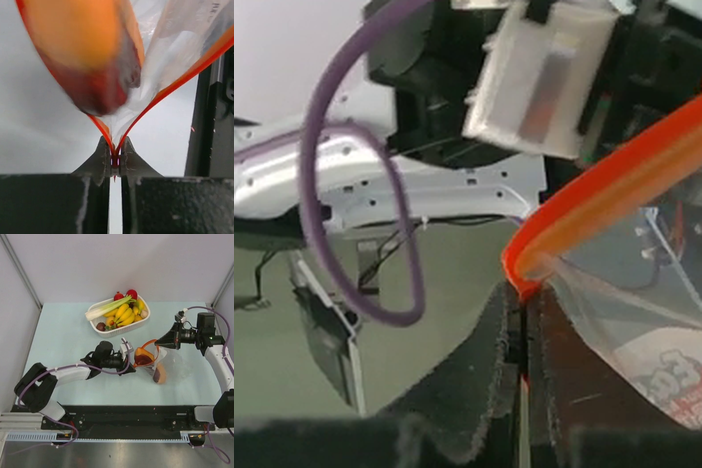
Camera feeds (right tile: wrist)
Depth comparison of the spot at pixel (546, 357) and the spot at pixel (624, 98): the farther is the spot at pixel (624, 98).
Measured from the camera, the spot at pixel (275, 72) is 865 millimetres away.
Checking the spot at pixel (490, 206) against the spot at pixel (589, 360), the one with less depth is the spot at pixel (589, 360).
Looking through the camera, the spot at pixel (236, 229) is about 527 millimetres away.
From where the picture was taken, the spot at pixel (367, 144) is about 445 millimetres away.
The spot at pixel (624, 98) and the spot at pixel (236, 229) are 348 millimetres apart.
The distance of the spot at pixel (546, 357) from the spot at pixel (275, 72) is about 835 millimetres.
